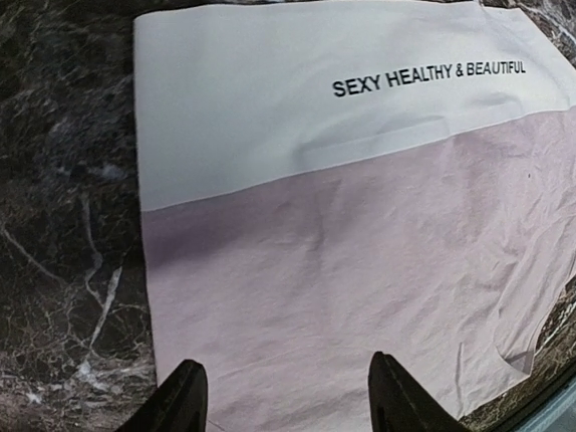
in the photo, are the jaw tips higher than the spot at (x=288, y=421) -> Yes.
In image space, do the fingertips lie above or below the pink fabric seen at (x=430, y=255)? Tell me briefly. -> The fingertips appear below the pink fabric seen at (x=430, y=255) in the image.
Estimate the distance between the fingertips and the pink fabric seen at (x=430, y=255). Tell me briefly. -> Looks like 11.4 cm.
